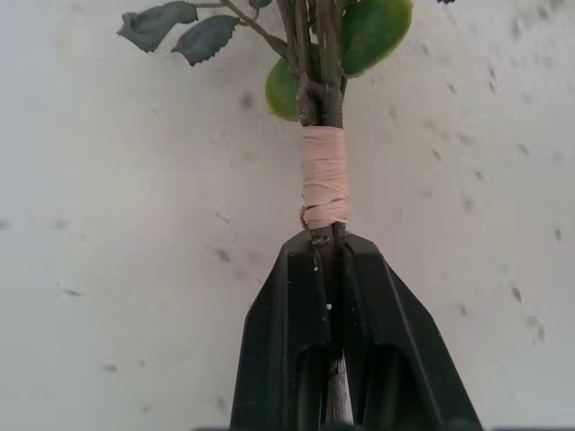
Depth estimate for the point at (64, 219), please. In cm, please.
~14.0 centimeters
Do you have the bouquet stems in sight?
Yes
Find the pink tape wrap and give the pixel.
(324, 175)
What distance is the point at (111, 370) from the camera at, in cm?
~12.4 centimeters
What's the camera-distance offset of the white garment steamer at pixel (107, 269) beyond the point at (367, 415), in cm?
I don't see a white garment steamer.
